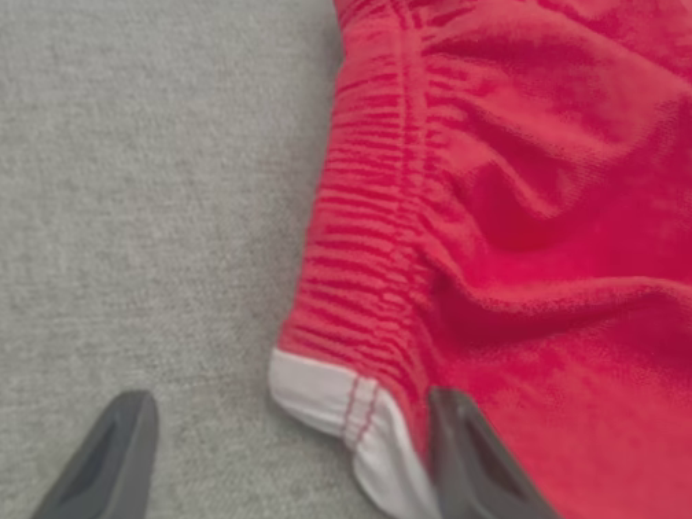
How much extra depth does the spot at pixel (106, 39) have over the spot at pixel (309, 321)? Give it in cm. A rough figure will do. Write numbers in words. Answer: six centimetres
How much extra depth does the spot at pixel (121, 106) have over the spot at pixel (4, 253)? Give it in cm. A rough figure will do. Write numbers in words. Answer: four centimetres
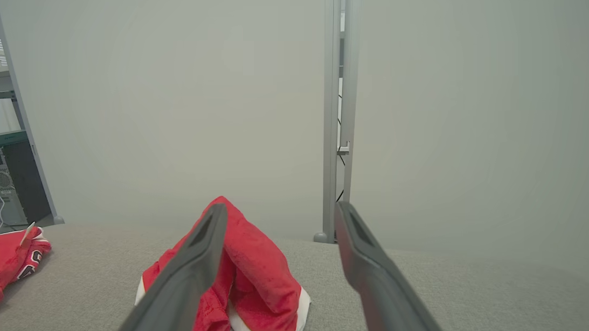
How much extra depth does the spot at pixel (135, 91) have over the spot at pixel (103, 288)? Give it in cm. A rough figure will do. Write numbers in words. Answer: forty-one centimetres
